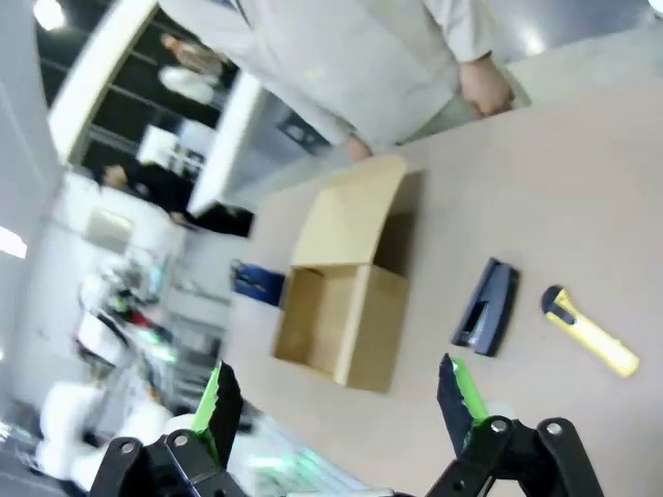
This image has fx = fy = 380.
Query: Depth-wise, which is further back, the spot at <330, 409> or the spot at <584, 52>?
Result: the spot at <584, 52>
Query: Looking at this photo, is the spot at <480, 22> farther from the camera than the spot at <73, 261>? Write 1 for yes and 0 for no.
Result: 0
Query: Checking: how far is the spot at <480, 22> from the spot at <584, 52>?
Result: 123.4 centimetres
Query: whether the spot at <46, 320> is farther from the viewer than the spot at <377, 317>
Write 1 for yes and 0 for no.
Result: 1
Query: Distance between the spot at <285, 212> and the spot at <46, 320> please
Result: 559.5 centimetres
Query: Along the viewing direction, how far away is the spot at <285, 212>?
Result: 105.7 centimetres
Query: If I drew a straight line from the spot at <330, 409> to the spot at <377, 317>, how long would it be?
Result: 22.5 centimetres
